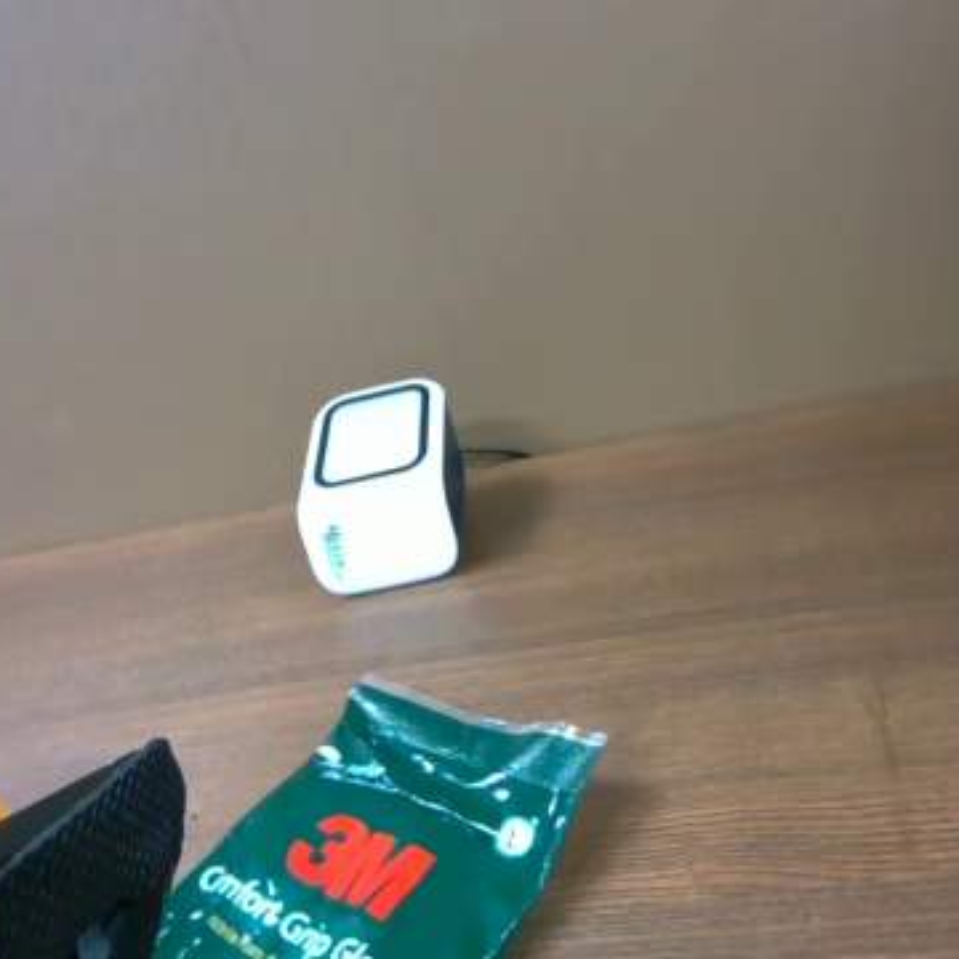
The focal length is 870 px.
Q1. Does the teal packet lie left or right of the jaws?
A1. Left.

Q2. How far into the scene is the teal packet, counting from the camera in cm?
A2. Approximately 30.8 centimeters.

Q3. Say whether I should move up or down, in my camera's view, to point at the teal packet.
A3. Down, as the camera sees it.

